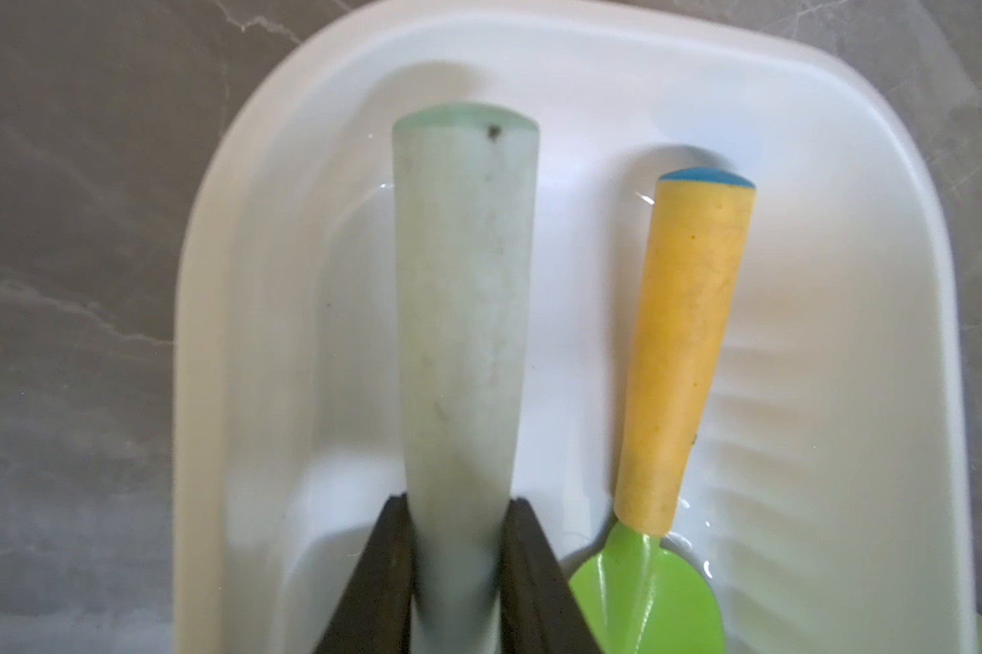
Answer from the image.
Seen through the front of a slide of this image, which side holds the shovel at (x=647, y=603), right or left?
Right.
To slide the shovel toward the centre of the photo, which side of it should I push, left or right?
Right.
